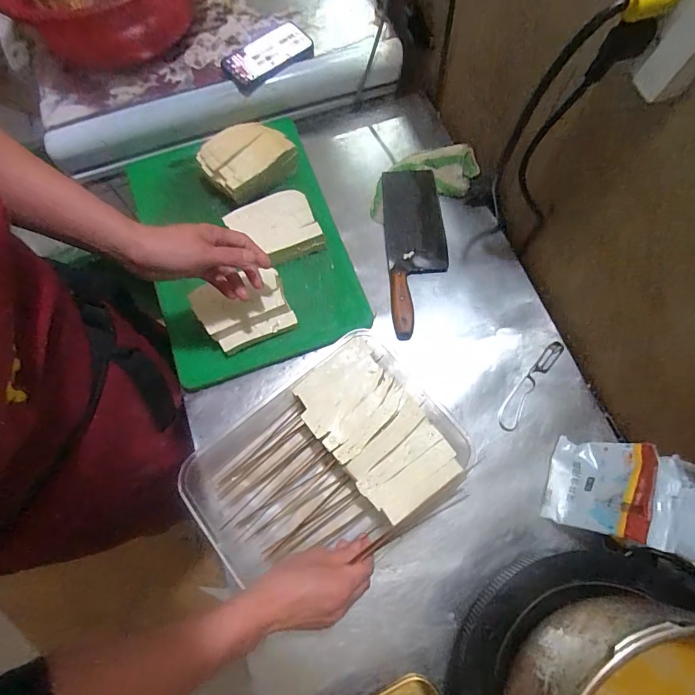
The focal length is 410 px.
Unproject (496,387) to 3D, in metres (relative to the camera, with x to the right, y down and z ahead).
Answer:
(0.242, 0.065, 0.667)

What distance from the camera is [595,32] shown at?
1.212ft

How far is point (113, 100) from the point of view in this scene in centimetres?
73.7

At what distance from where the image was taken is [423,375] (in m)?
0.685

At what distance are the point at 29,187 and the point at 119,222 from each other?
80 mm

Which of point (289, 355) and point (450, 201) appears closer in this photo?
point (289, 355)

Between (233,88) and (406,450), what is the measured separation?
0.707m

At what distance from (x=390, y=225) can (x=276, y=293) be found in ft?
0.861

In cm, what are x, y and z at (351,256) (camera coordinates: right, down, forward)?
(0.7, -16.9, 76.1)

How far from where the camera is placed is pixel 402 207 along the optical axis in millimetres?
755

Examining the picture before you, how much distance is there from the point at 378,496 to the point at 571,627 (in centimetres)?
24.2

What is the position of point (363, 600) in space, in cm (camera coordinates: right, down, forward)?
(2.2, 35.2, 57.3)

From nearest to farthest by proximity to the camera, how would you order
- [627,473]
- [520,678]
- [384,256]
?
[520,678]
[627,473]
[384,256]

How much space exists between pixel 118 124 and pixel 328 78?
0.404m

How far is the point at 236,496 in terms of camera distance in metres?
0.618

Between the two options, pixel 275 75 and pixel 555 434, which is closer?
pixel 555 434

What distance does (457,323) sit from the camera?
70.5 centimetres

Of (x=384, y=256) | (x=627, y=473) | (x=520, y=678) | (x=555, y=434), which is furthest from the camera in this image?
(x=384, y=256)

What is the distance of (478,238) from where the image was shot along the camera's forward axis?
0.759 meters

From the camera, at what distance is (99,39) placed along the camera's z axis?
70.5 cm

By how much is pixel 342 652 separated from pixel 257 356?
44.3cm

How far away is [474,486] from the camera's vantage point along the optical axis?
0.624m
